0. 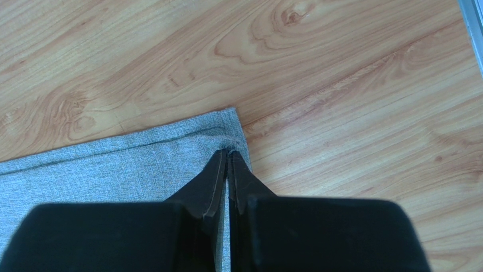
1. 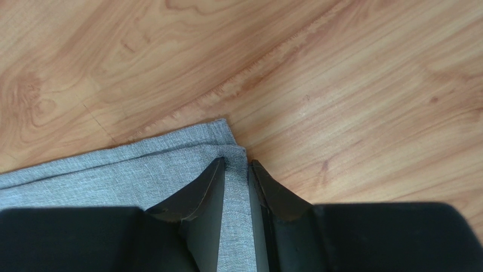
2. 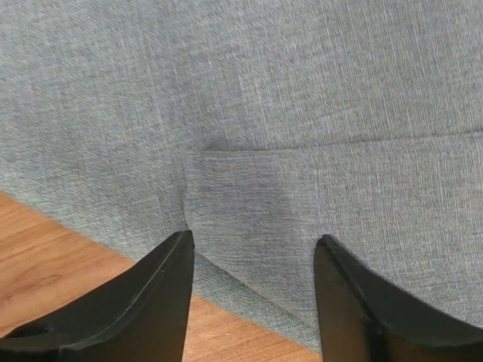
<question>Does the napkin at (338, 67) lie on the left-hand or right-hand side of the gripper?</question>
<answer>Right.</answer>
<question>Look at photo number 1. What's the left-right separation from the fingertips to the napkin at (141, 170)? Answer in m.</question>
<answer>0.062 m left.</answer>
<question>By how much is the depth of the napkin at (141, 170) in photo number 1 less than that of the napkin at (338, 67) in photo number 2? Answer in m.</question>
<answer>0.034 m.</answer>
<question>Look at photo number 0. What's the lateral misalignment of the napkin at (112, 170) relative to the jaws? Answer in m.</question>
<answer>0.077 m left.</answer>
